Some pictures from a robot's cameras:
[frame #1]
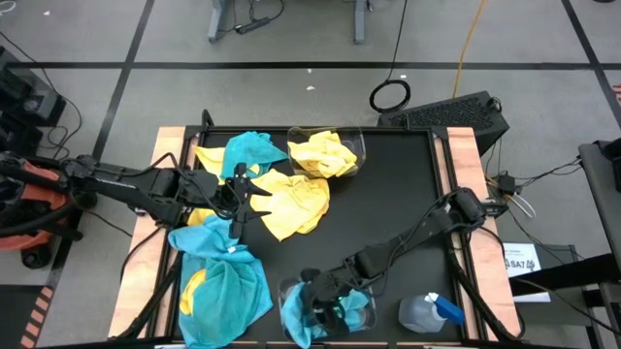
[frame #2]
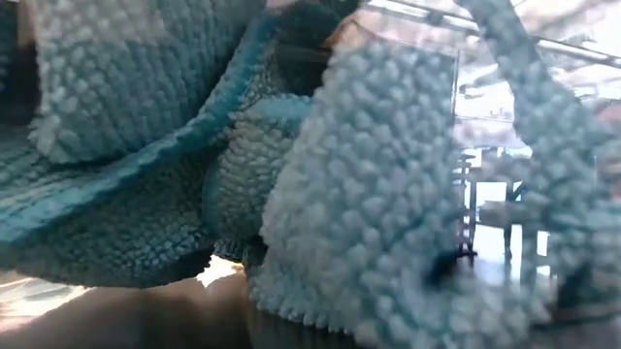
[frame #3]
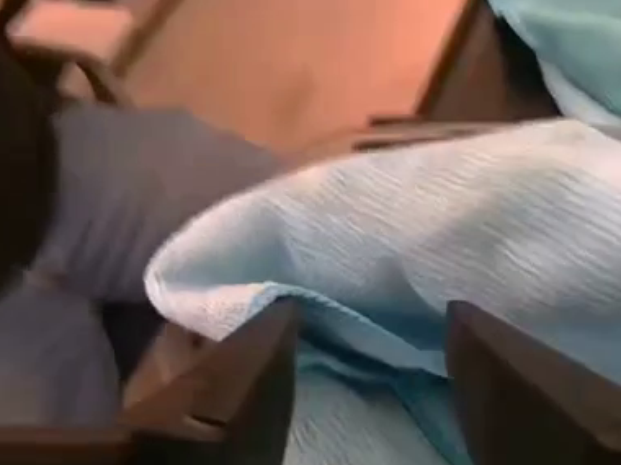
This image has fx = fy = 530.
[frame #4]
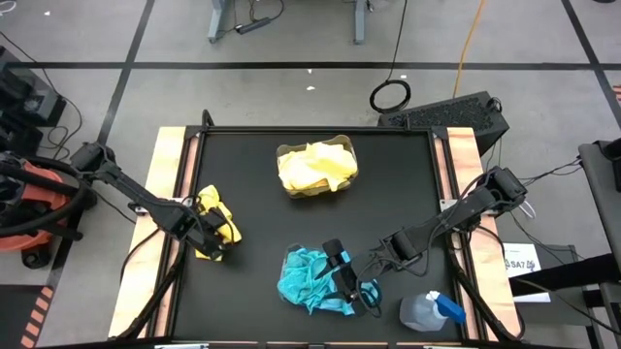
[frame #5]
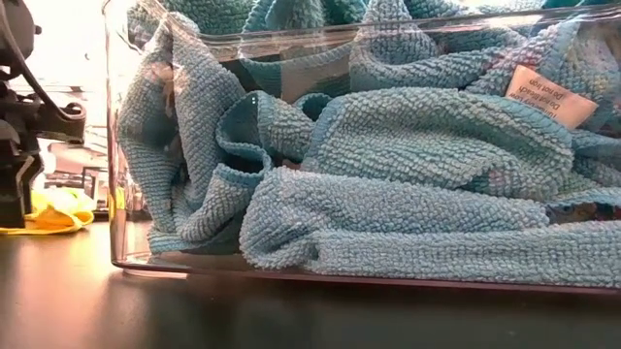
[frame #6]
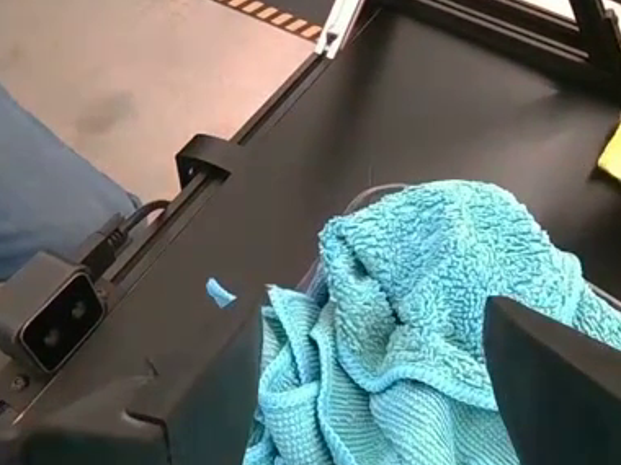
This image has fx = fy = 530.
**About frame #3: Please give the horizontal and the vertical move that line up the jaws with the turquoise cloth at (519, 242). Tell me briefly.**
3 cm right and 1 cm up in the gripper frame.

